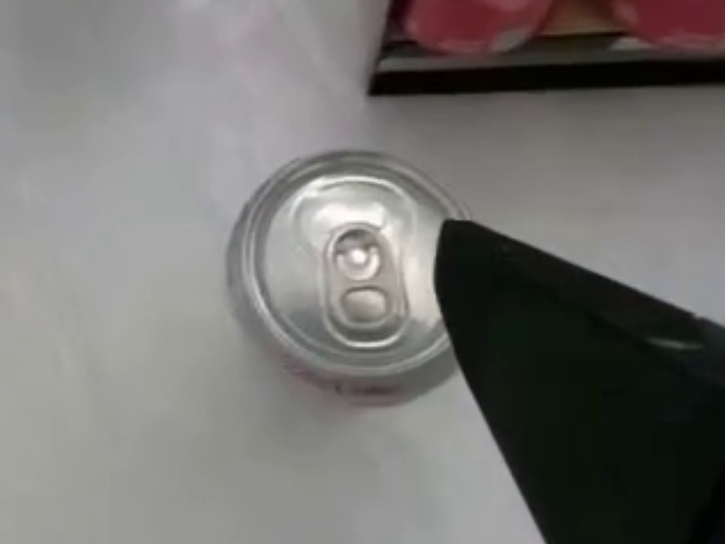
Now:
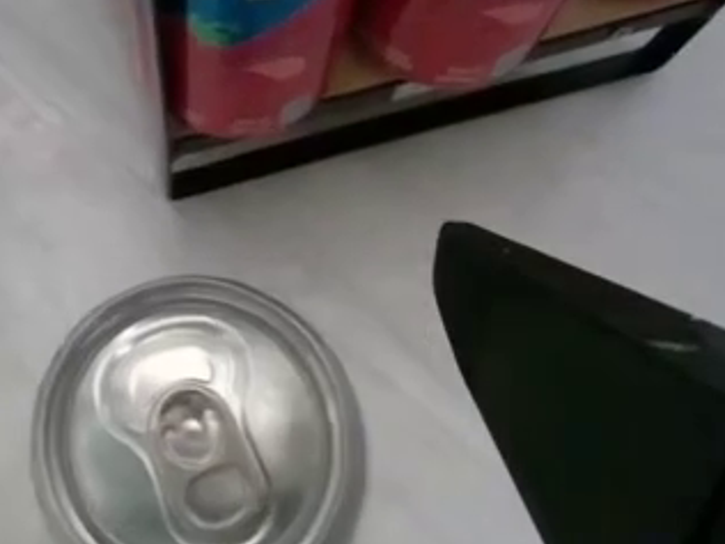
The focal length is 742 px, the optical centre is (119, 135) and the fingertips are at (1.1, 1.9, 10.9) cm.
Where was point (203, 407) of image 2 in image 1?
[370, 243]
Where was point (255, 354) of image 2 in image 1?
[419, 219]
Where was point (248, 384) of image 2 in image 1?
[409, 237]
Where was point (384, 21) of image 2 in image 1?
out of view
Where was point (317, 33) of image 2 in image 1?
out of view
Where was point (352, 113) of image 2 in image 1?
[565, 54]
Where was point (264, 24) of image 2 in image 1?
out of view
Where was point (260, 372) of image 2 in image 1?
[420, 232]
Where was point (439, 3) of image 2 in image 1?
out of view
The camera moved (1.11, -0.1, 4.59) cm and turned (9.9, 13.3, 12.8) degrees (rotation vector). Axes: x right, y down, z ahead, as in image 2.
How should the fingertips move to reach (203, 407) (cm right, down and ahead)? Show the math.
Match in image 1: (370, 243)
Lens distortion: small
With the camera's turn undone = (370, 243) rotated by (-9.9, -13.3, -12.8) degrees = (226, 329)
Shift in y = 329 - 407 = -78 px
Pixels from centre = 329 - 135 = 194 px
Depth = (focal length * move down - pixels from centre * move ahead) / shift = (742 * (-0.1) - 194 * 4.59) / (-78) = (-74.2 - 890.46) / (-78) = -964.66 / (-78) = 12.4 cm
Right of the camera = (x - centre x) * depth / focal length = (203 - 119) * 12.4 / 742 = 1.4 cm
Down from the camera = (y - centre y) * depth / focal length = (407 - 135) * 12.4 / 742 = 4.5 cm
Offset = (right, down, depth) - fingertips = (1.4, 4.5, 12.4) - (1.1, 1.9, 10.9) = (0.3, 2.6, 1.5) cm
Between the fingers? no
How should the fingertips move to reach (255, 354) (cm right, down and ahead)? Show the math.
Match in image 1: (419, 219)
Lens distortion: small
With the camera's turn undone = (419, 219) rotated by (-9.9, -13.3, -12.8) degrees = (263, 294)
Shift in y = 294 - 354 = -60 px
Pixels from centre = 294 - 135 = 159 px
Depth = (focal length * move down - pixels from centre * move ahead) / shift = (742 * (-0.1) - 159 * 4.59) / (-60) = (-74.2 - 729.81) / (-60) = -804.01 / (-60) = 13.4 cm
Right of the camera = (x - centre x) * depth / focal length = (255 - 119) * 13.4 / 742 = 2.5 cm
Down from the camera = (y - centre y) * depth / focal length = (354 - 135) * 13.4 / 742 = 4.0 cm
Offset = (right, down, depth) - fingertips = (2.5, 4.0, 13.4) - (1.1, 1.9, 10.9) = (1.4, 2.1, 2.5) cm
Between the fingers? no
